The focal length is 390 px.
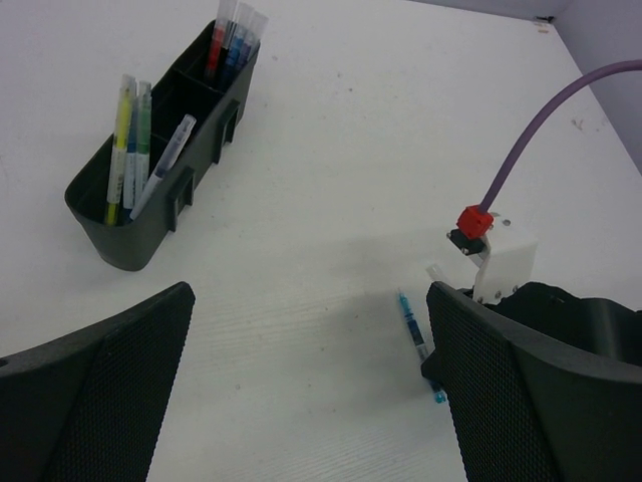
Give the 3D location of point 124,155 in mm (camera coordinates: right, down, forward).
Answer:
(-154, -67, 295)

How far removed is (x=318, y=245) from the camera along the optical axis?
0.422 m

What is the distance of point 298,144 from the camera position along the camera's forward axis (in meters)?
0.466

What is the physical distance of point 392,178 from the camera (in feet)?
1.620

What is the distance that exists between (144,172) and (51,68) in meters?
0.212

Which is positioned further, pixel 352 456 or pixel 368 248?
pixel 368 248

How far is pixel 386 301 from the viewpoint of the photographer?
0.422 meters

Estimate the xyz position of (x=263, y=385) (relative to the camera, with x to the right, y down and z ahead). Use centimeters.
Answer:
(-5.7, 12.6, 34.8)

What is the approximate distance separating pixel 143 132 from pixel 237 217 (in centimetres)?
13.3

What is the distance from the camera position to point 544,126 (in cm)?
64.8

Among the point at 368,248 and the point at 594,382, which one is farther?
the point at 368,248

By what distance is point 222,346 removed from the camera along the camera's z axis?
349mm

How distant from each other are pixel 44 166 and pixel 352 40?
433 millimetres

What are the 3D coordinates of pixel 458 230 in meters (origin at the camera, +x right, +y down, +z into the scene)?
(0.102, -0.011, 0.302)

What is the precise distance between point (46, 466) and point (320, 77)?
524 millimetres

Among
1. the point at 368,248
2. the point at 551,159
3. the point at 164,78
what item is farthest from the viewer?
the point at 551,159

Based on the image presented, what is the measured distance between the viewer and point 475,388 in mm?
100

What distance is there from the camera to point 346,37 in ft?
1.877

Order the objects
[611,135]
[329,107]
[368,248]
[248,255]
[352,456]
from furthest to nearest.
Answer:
[611,135], [329,107], [368,248], [248,255], [352,456]

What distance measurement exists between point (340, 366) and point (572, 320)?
0.763ft

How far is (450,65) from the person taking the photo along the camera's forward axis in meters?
0.629

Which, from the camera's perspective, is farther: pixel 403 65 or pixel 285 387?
pixel 403 65

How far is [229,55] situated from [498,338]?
37.6 centimetres
